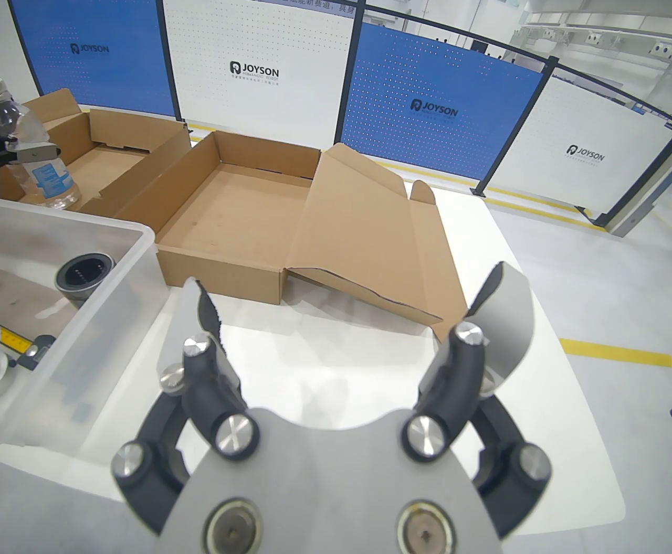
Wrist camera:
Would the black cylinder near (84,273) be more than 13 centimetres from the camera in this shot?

yep

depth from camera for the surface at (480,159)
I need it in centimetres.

225.6 centimetres

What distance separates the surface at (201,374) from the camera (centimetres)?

7.3 centimetres

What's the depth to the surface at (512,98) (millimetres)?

1873 millimetres

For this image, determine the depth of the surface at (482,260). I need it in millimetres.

443 millimetres

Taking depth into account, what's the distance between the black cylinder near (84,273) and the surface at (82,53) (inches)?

126.0 inches

